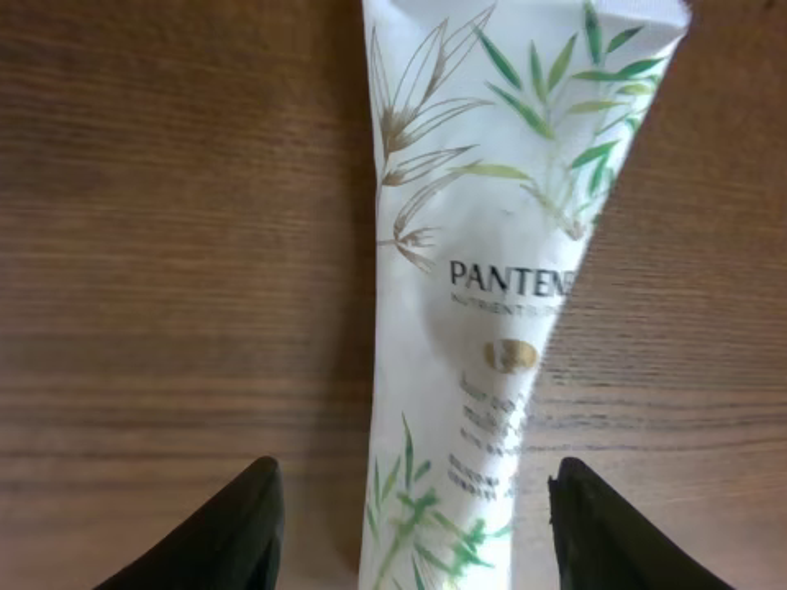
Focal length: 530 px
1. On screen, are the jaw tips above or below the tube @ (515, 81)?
below
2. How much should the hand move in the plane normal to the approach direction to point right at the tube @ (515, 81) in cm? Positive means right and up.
2.1, 6.6
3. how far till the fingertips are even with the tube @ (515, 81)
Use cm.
4.0
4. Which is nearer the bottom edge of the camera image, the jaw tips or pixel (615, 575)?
pixel (615, 575)
